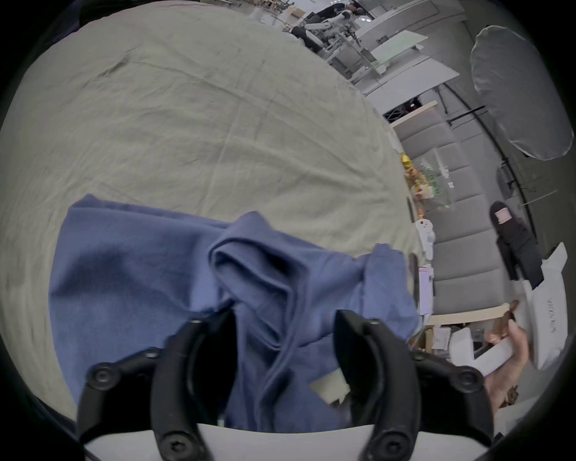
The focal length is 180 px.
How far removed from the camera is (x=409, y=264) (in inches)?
15.87

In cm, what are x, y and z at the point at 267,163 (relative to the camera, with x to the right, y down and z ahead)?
(-2.2, -7.2, 17.8)

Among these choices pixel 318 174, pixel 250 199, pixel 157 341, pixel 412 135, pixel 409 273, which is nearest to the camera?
pixel 157 341

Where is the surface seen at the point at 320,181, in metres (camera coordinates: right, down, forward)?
(0.043, -0.065, 0.228)

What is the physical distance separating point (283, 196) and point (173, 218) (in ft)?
0.36

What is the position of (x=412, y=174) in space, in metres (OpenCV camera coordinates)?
(0.520, -0.234, 0.595)

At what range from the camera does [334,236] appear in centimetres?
21.8

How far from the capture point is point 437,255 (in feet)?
1.93

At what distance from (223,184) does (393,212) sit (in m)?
0.41

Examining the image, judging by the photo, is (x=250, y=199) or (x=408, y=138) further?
(x=408, y=138)

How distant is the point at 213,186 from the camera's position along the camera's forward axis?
13.6 cm

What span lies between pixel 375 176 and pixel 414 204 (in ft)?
1.35

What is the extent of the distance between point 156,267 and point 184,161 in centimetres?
8.6

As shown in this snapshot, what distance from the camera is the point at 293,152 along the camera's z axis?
0.687ft

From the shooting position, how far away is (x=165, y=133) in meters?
0.12

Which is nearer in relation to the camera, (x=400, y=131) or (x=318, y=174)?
(x=318, y=174)

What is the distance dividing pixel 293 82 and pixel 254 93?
0.481 feet

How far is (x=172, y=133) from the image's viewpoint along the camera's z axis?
120 millimetres

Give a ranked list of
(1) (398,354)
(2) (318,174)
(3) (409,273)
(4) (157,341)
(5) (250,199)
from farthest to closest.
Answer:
(3) (409,273), (2) (318,174), (5) (250,199), (4) (157,341), (1) (398,354)

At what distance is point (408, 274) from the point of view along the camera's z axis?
0.38m

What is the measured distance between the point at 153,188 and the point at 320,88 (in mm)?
457

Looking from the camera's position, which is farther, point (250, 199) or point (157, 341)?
point (250, 199)

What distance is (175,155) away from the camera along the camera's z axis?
119 millimetres
